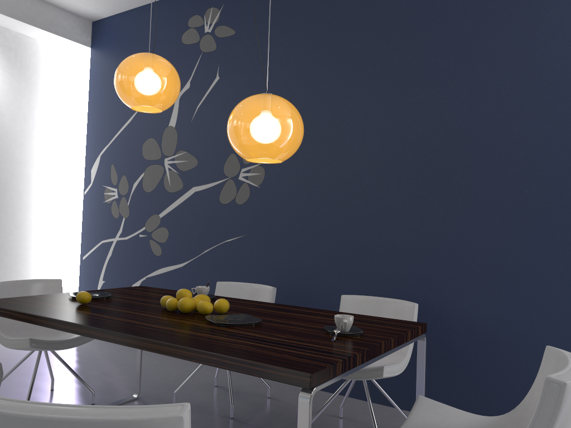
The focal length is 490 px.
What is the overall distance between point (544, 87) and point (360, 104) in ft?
4.04

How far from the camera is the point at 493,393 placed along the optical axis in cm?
312

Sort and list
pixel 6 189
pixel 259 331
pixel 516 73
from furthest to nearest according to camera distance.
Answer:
pixel 6 189 > pixel 516 73 > pixel 259 331

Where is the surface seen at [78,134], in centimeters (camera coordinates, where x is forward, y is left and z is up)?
(580, 242, 94)

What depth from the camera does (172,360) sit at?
4.50 m

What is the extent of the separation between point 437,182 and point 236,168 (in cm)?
177

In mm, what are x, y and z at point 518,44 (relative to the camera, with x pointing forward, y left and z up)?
(3137, -1480, 1074)

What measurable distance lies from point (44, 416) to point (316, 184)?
3024 mm

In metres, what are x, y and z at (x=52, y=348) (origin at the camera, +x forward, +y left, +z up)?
(3.02, 1.42, -0.82)

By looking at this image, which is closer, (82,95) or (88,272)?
(88,272)

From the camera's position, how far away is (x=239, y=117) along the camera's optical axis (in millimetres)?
2169

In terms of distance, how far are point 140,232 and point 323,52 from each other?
2521mm

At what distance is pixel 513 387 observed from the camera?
305 centimetres

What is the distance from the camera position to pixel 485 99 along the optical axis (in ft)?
10.6

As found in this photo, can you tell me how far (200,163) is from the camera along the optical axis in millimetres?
4577

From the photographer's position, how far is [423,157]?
344cm

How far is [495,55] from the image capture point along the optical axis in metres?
3.21

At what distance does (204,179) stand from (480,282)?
2.54 m

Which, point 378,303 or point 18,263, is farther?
point 18,263

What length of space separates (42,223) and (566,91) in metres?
5.08

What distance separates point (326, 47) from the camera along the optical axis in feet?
12.8

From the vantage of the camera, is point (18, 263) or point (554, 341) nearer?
point (554, 341)

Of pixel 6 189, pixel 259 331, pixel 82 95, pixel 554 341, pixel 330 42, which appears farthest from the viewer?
pixel 82 95
